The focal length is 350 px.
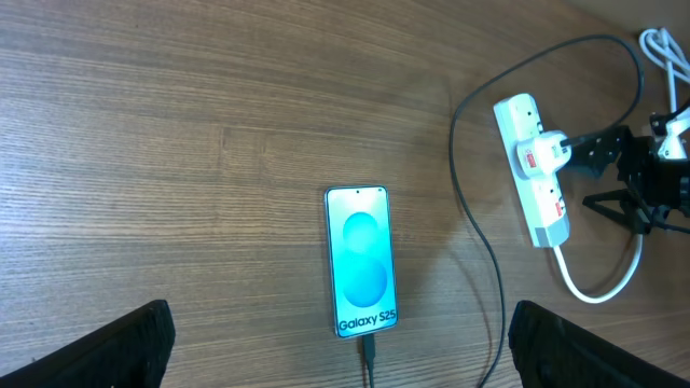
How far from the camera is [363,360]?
35.1 cm

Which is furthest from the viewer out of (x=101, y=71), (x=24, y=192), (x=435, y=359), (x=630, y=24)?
(x=630, y=24)

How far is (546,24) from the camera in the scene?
53.7 centimetres

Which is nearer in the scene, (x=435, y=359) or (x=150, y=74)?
(x=150, y=74)

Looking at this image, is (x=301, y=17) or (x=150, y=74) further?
(x=301, y=17)

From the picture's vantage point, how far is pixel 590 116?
0.570 meters

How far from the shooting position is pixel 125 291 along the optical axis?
0.267 m

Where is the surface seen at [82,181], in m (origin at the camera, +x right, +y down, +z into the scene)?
(-0.200, -0.009, 0.261)

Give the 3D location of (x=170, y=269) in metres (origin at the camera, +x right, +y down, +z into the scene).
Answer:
(-0.143, 0.062, 0.282)

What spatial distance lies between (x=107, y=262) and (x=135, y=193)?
56 mm

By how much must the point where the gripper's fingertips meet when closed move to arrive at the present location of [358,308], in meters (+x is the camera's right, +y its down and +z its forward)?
(0.012, 0.080, 0.249)

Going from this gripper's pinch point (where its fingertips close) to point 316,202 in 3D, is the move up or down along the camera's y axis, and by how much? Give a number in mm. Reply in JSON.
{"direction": "up", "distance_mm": 26}

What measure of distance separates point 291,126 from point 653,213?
0.434 metres

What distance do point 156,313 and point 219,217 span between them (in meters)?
0.225

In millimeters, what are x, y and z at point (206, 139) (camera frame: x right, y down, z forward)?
(-122, -47, 303)

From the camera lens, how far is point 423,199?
1.316 ft

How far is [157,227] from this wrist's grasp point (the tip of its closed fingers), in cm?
24.0

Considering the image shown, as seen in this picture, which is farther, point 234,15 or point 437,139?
point 437,139

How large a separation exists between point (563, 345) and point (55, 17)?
14.47 inches

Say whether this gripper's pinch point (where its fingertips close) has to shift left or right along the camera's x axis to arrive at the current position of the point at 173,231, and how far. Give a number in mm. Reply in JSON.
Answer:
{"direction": "left", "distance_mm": 142}

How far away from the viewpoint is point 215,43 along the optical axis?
314 millimetres

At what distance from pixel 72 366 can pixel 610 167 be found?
0.713 meters

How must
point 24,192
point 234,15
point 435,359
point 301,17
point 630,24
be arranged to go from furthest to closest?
point 630,24 > point 435,359 > point 301,17 > point 234,15 > point 24,192

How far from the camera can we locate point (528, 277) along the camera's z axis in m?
0.469

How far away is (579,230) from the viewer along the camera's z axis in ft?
1.736

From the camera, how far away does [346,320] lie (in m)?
0.338

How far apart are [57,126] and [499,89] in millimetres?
487
